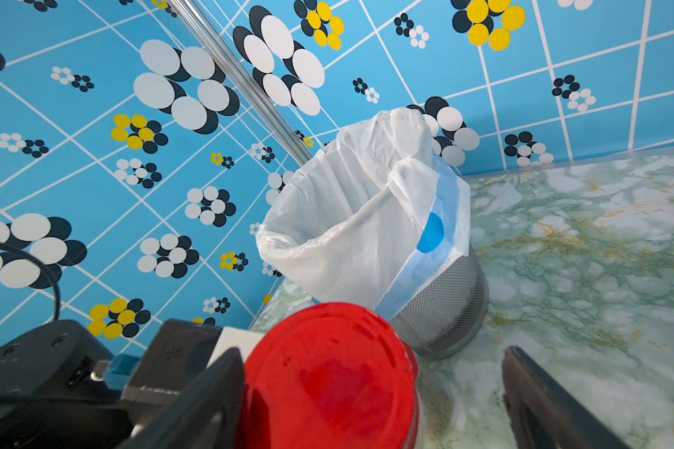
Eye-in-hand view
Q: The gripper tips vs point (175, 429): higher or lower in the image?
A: The gripper tips are higher in the image.
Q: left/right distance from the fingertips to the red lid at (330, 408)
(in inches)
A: Close to 0.5 inches left.
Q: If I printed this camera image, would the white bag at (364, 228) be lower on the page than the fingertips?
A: No.
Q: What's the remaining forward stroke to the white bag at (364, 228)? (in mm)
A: 160 millimeters ahead.
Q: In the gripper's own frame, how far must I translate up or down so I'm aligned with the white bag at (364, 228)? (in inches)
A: You'd move 2.0 inches down.
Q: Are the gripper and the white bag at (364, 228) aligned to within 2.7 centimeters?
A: no
